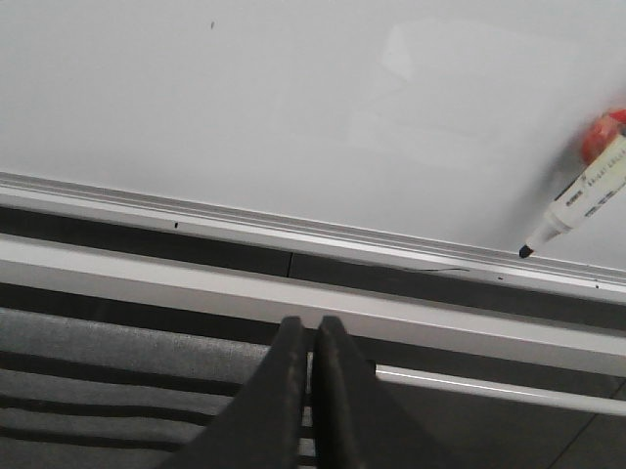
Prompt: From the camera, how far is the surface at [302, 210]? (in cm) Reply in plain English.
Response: In camera coordinates, the surface at [302, 210] has a depth of 24.5 cm.

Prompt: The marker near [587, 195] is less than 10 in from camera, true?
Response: yep

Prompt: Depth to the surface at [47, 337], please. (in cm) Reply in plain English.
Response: The surface at [47, 337] is at a depth of 26.4 cm.

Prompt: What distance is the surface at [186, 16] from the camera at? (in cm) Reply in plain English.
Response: Relative to the camera, the surface at [186, 16] sits at a depth of 19.4 cm.

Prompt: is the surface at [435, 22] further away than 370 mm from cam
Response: nope

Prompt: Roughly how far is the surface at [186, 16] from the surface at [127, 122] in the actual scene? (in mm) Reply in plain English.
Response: The straight-line distance between the surface at [186, 16] and the surface at [127, 122] is 59 mm.

